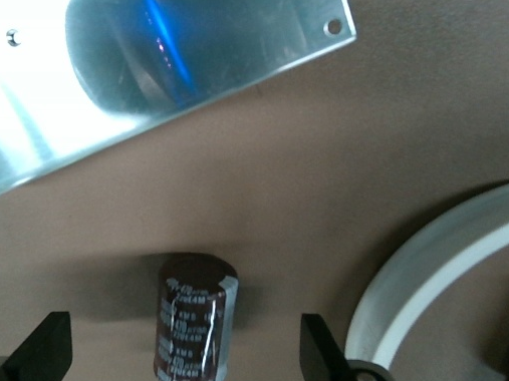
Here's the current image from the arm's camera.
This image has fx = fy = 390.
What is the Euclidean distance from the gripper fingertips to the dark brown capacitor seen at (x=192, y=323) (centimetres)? approx. 3.0 centimetres
